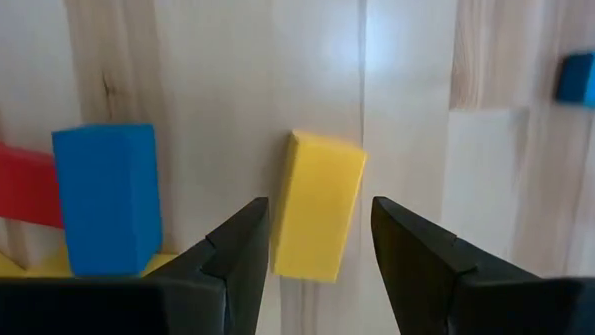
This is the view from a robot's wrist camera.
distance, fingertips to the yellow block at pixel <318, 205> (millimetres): 23
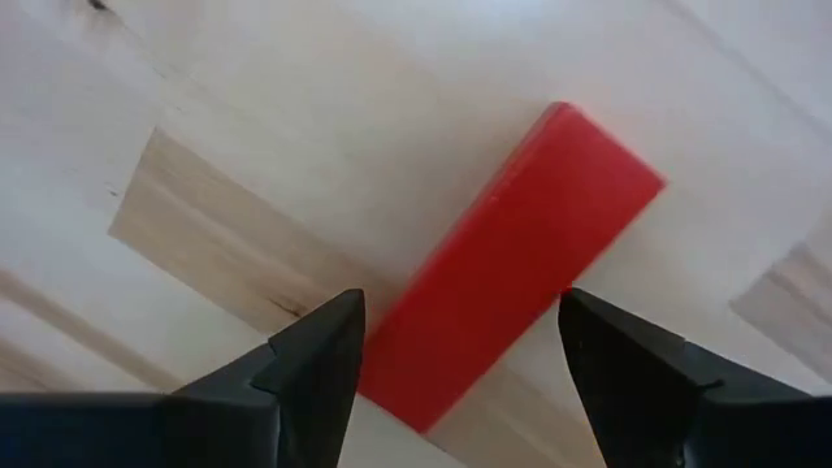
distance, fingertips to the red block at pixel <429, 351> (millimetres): 16
